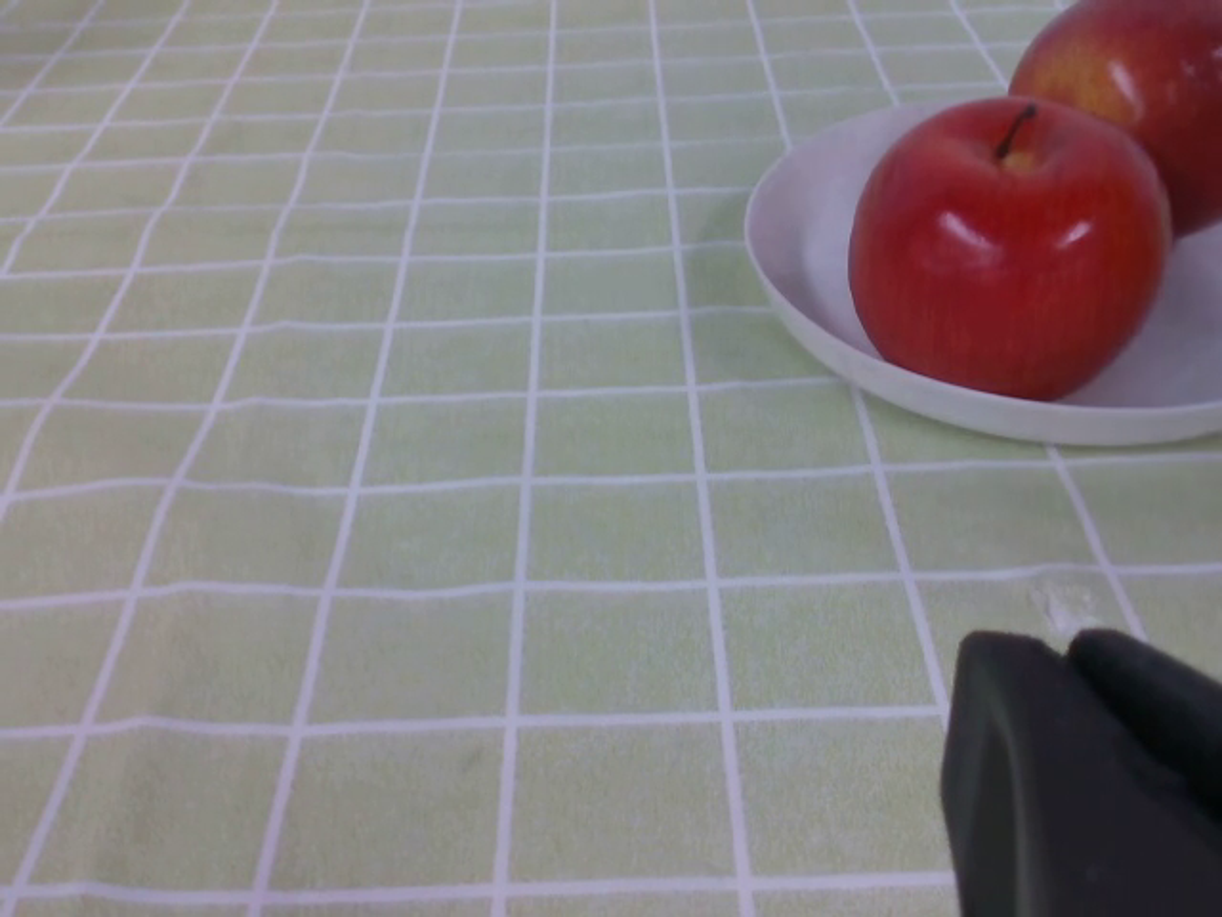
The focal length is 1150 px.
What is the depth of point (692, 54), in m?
0.530
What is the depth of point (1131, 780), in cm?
8.1
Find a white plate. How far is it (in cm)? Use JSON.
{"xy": [1159, 392], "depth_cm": 32.8}
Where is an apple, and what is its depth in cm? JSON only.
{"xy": [1012, 234], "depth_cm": 28.2}
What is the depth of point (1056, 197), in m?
0.281
